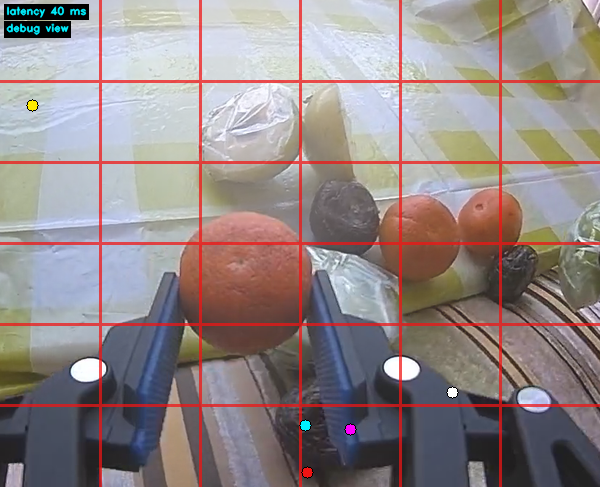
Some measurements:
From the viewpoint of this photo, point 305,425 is 145mm away.
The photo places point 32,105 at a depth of 263mm.
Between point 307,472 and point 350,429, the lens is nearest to point 350,429.
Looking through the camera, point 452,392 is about 75mm away.
